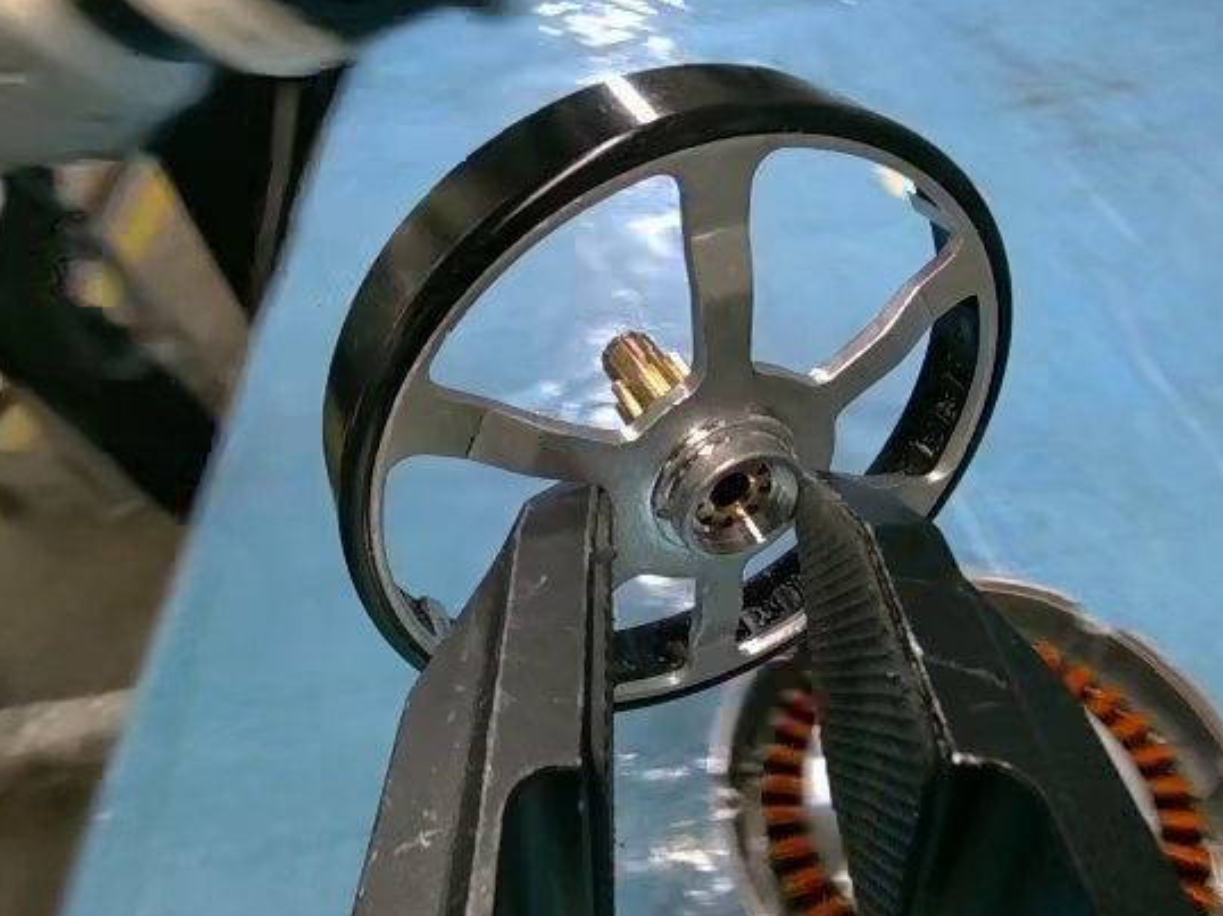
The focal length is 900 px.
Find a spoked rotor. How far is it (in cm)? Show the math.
Pixel: (714, 437)
Edge pixels: (458, 170), (785, 526)
Apparent size = √((785 − 458)² + (526 − 170)²) = 483 px
Real size ≈ 5.6 cm
Distance = focal length × real size / apparent size = 900 × 5.6 / 483 = 10.4 cm
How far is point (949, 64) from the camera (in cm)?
44.1
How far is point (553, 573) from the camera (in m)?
0.077
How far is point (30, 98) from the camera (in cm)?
17.4
